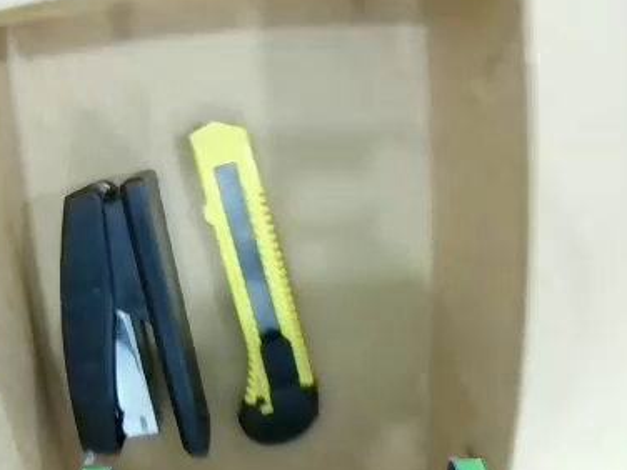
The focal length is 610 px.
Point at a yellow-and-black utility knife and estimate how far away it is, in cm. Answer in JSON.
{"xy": [252, 285], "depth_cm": 25.2}
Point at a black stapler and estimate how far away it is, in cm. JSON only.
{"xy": [129, 320], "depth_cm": 24.2}
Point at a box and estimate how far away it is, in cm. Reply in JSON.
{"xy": [474, 227], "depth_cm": 22.1}
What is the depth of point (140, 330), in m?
0.252
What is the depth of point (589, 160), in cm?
17.4
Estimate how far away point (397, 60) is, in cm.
23.9
